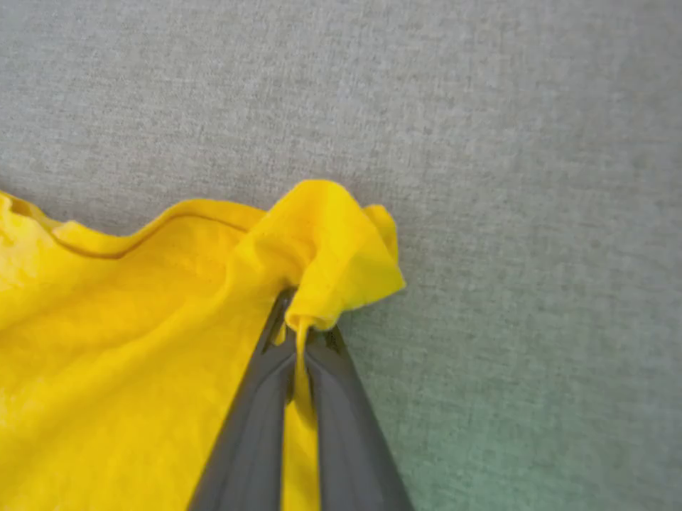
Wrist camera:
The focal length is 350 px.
**Question:** Estimate the distance that separates the point at <442, 35> and the point at <435, 287>. (in cm) Just the number.
**Answer:** 8.7

**Question:** the depth at the point at <442, 35>? (in cm) Just the number.
**Answer:** 12.4

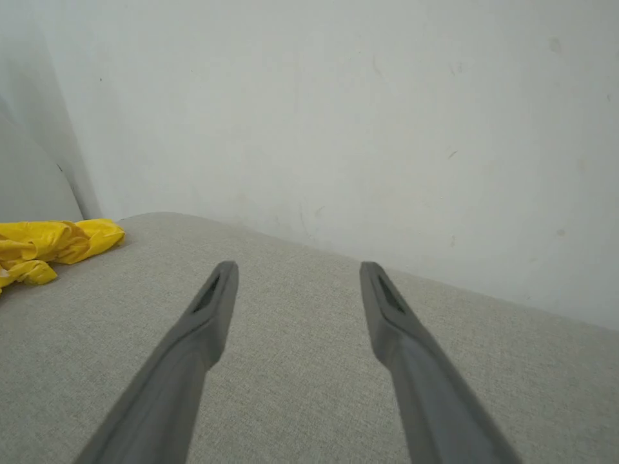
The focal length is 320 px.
**Question:** Estimate the distance that separates the point at <563, 354> and the point at <98, 294>. (in cm) Just the number.
**Answer:** 45.7

**Question:** the depth at the point at <410, 47>? (in cm) Just the number.
**Answer:** 40.6

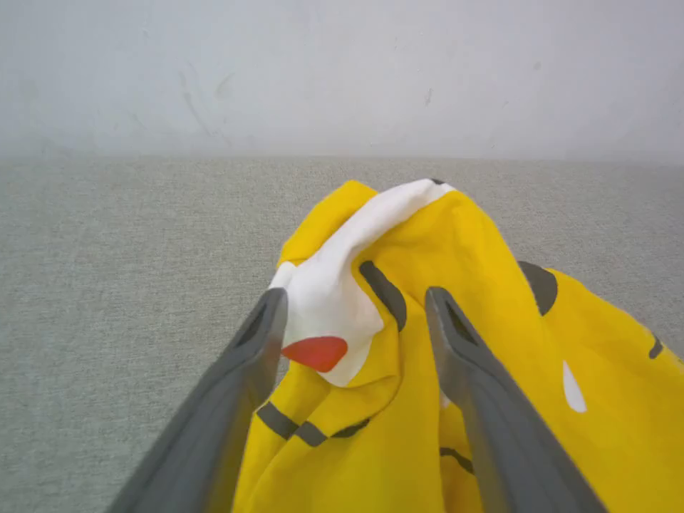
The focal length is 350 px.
**Question:** Estimate the distance that separates the point at <212, 128> and the point at <205, 278>. (in cm) Just the number.
**Answer:** 25.6

**Question:** the depth at the point at <154, 409>? (in cm) Just the number.
**Answer:** 16.1

